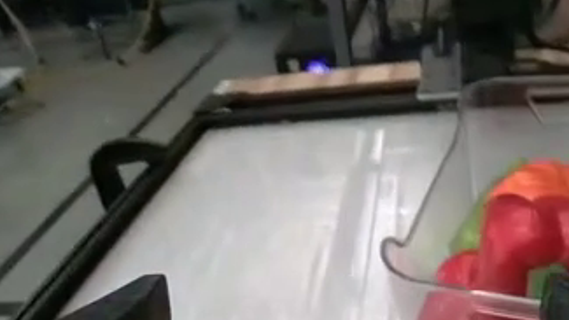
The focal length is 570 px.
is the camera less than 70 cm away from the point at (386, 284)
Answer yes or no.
yes
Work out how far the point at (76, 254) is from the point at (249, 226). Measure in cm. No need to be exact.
16 cm
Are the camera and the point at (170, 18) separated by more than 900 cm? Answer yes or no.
no
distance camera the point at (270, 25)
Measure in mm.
4513 mm
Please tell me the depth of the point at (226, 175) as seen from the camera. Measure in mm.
629 mm
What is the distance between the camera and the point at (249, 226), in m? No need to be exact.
0.53 m
